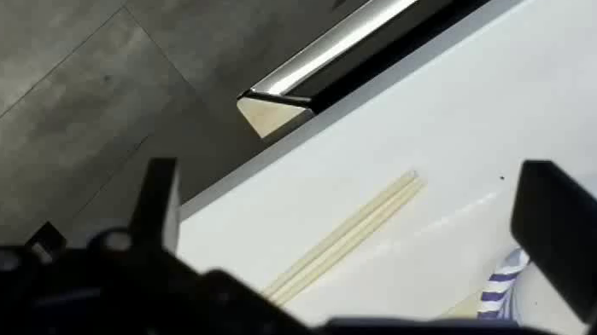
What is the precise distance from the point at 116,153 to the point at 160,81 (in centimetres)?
22.6

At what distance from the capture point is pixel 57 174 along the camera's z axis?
4.959 feet

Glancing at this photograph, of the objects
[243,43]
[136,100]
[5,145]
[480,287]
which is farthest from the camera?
[5,145]

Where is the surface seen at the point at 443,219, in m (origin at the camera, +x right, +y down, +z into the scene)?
(0.089, 0.031, 0.405)

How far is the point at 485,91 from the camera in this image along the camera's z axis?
366 millimetres

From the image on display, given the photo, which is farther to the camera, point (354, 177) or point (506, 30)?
point (354, 177)

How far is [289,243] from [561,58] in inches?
7.93

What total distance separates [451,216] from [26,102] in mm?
1286

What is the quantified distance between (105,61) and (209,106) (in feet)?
0.850

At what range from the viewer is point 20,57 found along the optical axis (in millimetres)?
1384

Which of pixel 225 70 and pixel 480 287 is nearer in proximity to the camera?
pixel 480 287

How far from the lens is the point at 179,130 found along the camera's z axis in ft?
4.627

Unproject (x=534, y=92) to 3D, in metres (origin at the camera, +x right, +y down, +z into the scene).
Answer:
(0.129, -0.042, 0.362)

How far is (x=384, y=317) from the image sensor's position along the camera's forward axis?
0.445 metres

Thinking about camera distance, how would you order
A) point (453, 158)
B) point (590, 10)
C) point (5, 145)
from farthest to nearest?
point (5, 145)
point (453, 158)
point (590, 10)

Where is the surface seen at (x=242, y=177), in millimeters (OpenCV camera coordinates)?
(-39, 7, 425)

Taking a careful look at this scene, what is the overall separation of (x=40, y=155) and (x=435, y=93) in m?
1.334

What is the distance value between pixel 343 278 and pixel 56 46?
1145 millimetres

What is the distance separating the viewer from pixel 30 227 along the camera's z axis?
5.244ft

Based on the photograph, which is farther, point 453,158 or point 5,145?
point 5,145

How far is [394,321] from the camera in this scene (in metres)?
0.104

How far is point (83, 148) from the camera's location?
146.8cm

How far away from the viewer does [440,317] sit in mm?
438
